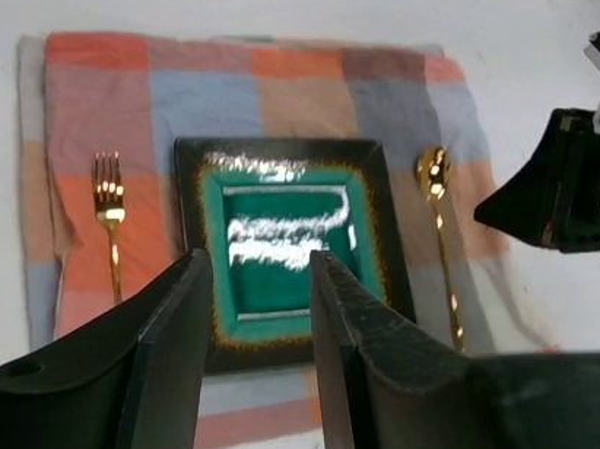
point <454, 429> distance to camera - 4.3 centimetres
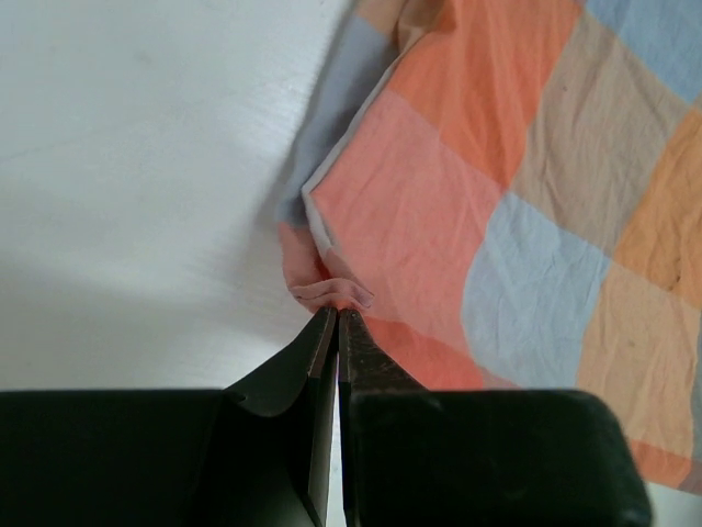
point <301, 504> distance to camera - 6.9 centimetres
